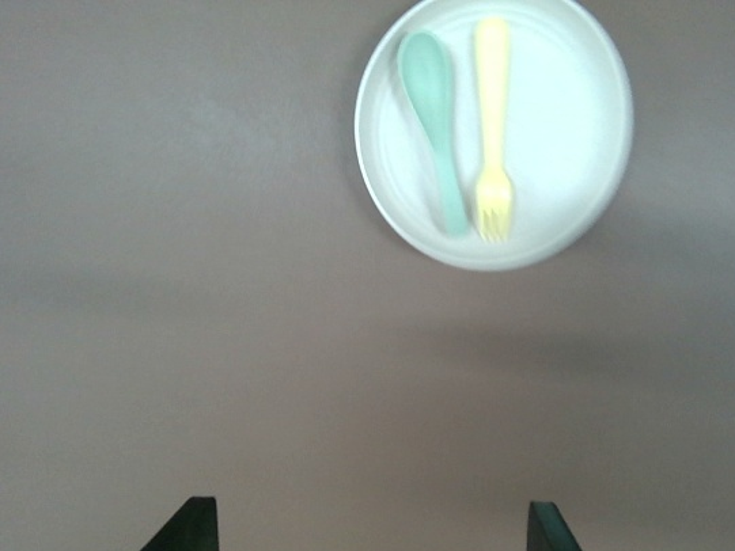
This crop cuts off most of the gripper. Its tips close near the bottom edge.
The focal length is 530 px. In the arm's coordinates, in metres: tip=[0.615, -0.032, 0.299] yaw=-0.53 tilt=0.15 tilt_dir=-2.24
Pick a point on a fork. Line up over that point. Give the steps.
Fork: at (493, 190)
Where the gripper would land: (401, 324)
Error right in the picture ≈ 0.074 m
Error up in the picture ≈ 0.107 m
Picture right, in the arm's axes = (cos(yaw), sin(yaw)) = (cos(-0.53), sin(-0.53)) = (0.863, -0.506)
Picture up, in the arm's axes = (-sin(yaw), cos(yaw)) = (0.506, 0.863)
Move = error right × picture right + error up × picture up = 0.074 × (0.863, -0.506) + 0.107 × (0.506, 0.863) = (0.118, 0.055) m
Target = tip + move = (0.615, -0.032) + (0.118, 0.055) = (0.733, 0.023) m
Length of the move = √(0.118² + 0.055²) = 0.130 m
Lined up already (within 0.02 m)? 0.130 ≥ 0.02, so no
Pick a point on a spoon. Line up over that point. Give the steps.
Spoon: at (424, 60)
Where the gripper would land: (401, 324)
Error right in the picture ≈ 0.021 m
Error up in the picture ≈ 0.199 m
Picture right, in the arm's axes = (cos(yaw), sin(yaw)) = (cos(-0.53), sin(-0.53)) = (0.863, -0.506)
Picture up, in the arm's axes = (-sin(yaw), cos(yaw)) = (0.506, 0.863)
Move = error right × picture right + error up × picture up = 0.021 × (0.863, -0.506) + 0.199 × (0.506, 0.863) = (0.119, 0.161) m
Target = tip + move = (0.615, -0.032) + (0.119, 0.161) = (0.734, 0.129) m
Length of the move = √(0.119² + 0.161²) = 0.200 m
Lined up already (within 0.02 m)? 0.200 ≥ 0.02, so no
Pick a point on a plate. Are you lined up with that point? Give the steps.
Plate: at (569, 94)
Where the gripper would land: (401, 324)
Error right in the picture ≈ 0.131 m
Error up in the picture ≈ 0.178 m
Picture right, in the arm's axes = (cos(yaw), sin(yaw)) = (cos(-0.53), sin(-0.53)) = (0.863, -0.506)
Picture up, in the arm's axes = (-sin(yaw), cos(yaw)) = (0.506, 0.863)
Move = error right × picture right + error up × picture up = 0.131 × (0.863, -0.506) + 0.178 × (0.506, 0.863) = (0.203, 0.087) m
Target = tip + move = (0.615, -0.032) + (0.203, 0.087) = (0.818, 0.055) m
Length of the move = √(0.203² + 0.087²) = 0.221 m
Lined up (within 0.02 m)? 0.221 ≥ 0.02, so no
